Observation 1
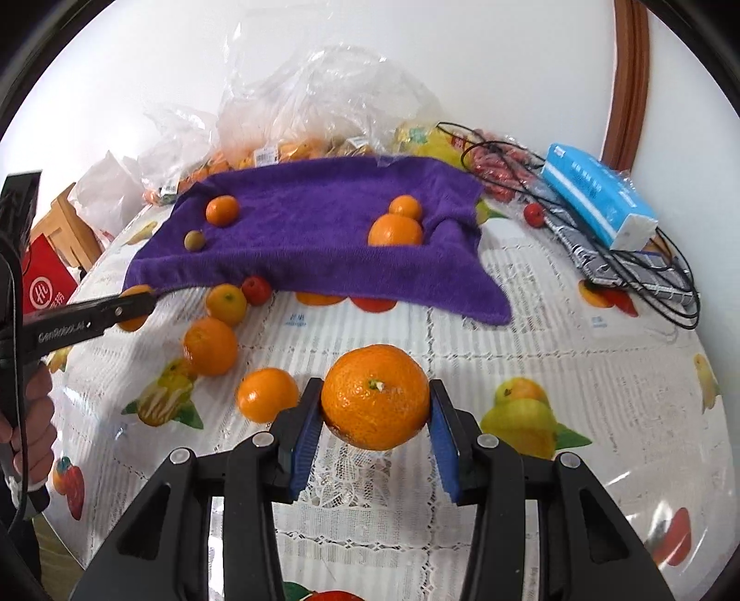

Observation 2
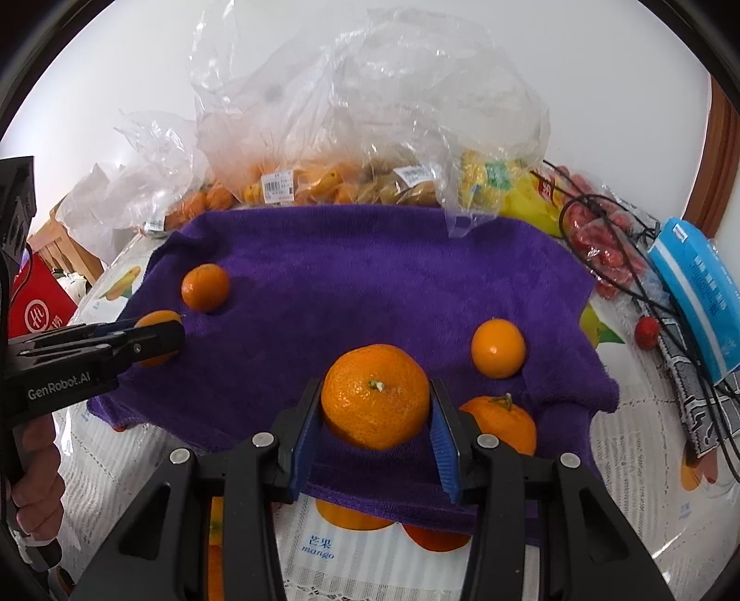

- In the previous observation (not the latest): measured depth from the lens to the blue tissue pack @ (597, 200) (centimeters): 23
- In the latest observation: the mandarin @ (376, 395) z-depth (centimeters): 9
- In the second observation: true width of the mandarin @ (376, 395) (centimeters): 4
